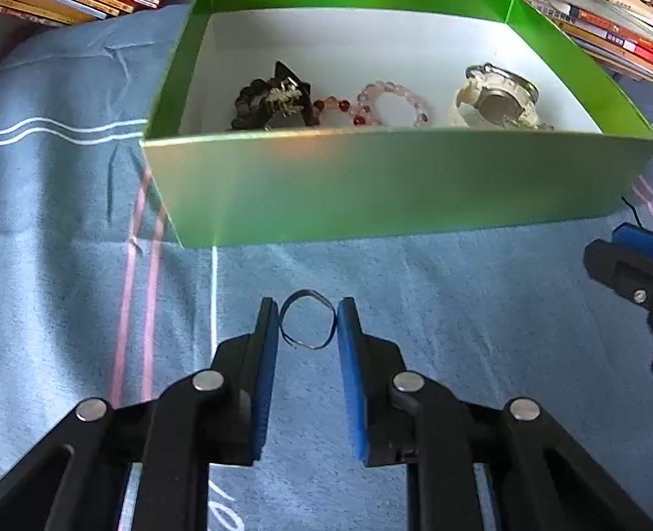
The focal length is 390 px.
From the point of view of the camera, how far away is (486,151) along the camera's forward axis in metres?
0.149

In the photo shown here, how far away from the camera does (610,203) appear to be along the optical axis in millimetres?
206

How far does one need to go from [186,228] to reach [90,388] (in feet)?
0.299

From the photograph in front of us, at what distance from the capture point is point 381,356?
0.099m

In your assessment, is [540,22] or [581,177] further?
[540,22]

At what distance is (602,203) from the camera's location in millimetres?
203

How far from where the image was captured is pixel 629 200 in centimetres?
22.6

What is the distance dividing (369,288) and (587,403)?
0.134 m

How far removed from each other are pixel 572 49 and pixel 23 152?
423 mm

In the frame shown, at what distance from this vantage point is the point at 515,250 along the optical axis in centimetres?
20.2

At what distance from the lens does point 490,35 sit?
11.47 inches

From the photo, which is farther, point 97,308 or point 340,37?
point 340,37

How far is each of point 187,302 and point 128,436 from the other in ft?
0.356

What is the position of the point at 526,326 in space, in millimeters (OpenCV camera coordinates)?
(103, 34, 178)

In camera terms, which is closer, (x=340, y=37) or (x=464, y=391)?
(x=464, y=391)

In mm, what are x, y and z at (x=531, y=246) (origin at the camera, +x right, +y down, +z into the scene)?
(121, -8, 203)

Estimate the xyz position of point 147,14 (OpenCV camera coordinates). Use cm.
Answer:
(-18.8, -25.8, 30.7)

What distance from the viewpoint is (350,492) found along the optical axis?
0.451 ft

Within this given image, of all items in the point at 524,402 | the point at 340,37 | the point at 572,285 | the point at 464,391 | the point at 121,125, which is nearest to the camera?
the point at 524,402

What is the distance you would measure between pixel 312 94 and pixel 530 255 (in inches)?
7.21

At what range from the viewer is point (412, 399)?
0.264 feet

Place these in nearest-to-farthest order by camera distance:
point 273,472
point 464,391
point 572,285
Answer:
1. point 273,472
2. point 464,391
3. point 572,285

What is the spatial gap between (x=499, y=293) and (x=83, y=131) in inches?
11.62
